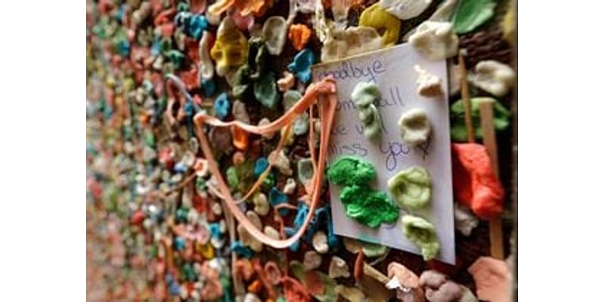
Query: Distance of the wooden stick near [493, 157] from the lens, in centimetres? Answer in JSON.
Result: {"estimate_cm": 47.4}
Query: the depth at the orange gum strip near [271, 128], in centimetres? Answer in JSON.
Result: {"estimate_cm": 61.1}
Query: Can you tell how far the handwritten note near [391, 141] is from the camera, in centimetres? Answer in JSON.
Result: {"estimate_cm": 53.0}
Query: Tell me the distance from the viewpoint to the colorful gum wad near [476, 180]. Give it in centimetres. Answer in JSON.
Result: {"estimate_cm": 48.0}
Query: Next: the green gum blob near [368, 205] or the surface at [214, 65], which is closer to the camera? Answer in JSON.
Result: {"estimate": "green gum blob near [368, 205]"}
